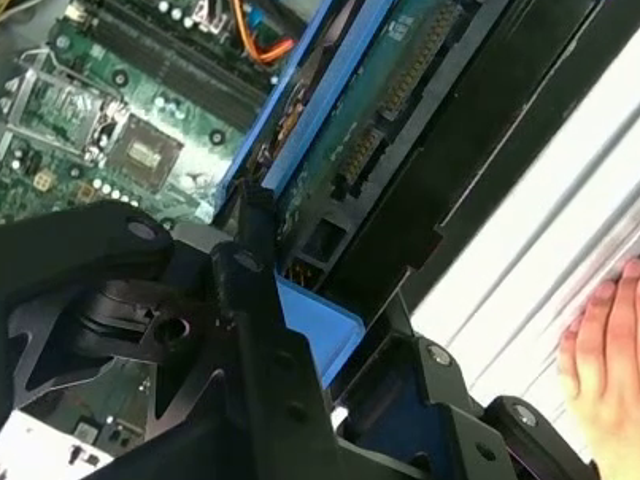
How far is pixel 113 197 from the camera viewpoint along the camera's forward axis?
0.446 meters

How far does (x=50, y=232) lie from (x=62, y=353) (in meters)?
0.020

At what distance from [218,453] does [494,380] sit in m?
0.488

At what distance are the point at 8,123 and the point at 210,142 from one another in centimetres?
13.4

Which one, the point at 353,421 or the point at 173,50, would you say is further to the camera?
the point at 173,50

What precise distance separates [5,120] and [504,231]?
0.363 m

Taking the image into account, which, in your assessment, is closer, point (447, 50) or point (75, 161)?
point (447, 50)

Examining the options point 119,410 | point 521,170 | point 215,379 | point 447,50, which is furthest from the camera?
point 119,410

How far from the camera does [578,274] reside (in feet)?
1.630

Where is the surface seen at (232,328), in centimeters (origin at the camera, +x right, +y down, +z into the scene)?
(-1.3, 1.3, 9.3)

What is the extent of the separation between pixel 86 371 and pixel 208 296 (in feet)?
0.081

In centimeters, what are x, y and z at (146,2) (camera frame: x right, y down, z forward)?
(-11.0, -15.0, 40.0)

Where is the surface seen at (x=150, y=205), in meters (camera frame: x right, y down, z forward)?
(-0.123, -0.025, 0.451)

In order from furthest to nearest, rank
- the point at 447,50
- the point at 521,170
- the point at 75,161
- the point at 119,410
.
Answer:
the point at 75,161
the point at 119,410
the point at 521,170
the point at 447,50

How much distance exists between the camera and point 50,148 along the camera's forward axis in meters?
0.434

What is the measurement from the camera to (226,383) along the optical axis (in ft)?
0.284

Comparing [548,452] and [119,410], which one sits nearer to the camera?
[548,452]

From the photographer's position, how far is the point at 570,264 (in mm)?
494

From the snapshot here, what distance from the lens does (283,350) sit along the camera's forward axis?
0.090 meters

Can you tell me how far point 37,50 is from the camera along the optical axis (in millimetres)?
394

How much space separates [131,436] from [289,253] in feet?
0.942

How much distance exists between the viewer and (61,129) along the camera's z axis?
1.408 feet

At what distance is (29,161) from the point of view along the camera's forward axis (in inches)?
17.11
